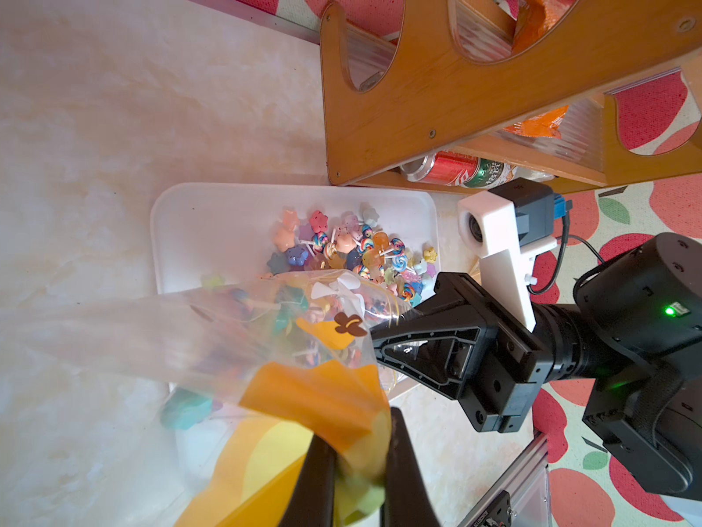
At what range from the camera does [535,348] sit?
7.71 inches

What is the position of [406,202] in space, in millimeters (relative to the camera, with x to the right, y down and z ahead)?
(83, -86, 440)

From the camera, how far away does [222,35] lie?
0.28 m

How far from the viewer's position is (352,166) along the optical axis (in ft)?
1.06

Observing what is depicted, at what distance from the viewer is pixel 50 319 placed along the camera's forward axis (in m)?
0.21

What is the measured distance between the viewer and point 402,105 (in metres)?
0.26

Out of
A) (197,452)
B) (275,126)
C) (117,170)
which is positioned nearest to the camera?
(117,170)

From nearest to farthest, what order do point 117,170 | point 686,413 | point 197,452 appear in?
point 686,413 → point 117,170 → point 197,452

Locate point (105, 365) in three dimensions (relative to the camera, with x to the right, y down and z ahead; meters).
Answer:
(-0.194, 0.075, 0.231)

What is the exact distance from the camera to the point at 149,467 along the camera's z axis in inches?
9.79

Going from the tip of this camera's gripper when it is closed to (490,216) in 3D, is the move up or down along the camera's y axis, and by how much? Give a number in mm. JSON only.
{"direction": "up", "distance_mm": 76}

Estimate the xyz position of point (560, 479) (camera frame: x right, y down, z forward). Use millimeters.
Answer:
(510, 492, 733)

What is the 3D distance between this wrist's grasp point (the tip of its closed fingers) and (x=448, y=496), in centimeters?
54.3

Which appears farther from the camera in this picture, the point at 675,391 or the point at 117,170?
the point at 117,170

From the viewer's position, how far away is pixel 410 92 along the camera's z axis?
0.824 ft

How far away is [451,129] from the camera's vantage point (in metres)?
0.22

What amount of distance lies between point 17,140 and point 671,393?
0.46 metres

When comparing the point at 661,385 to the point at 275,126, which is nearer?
the point at 661,385

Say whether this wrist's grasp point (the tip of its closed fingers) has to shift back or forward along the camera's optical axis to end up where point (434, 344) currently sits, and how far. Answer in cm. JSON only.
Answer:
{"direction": "forward", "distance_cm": 13.9}

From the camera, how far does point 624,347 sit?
0.21m

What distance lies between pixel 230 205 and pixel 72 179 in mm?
115

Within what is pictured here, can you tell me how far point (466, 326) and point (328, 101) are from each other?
285 mm

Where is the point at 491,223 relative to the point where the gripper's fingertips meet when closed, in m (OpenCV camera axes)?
(0.088, -0.072, 0.086)

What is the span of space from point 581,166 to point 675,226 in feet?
0.87

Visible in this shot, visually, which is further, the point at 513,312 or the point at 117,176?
the point at 117,176

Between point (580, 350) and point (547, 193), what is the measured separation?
11.2 cm

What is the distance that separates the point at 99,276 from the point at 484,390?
0.998 feet
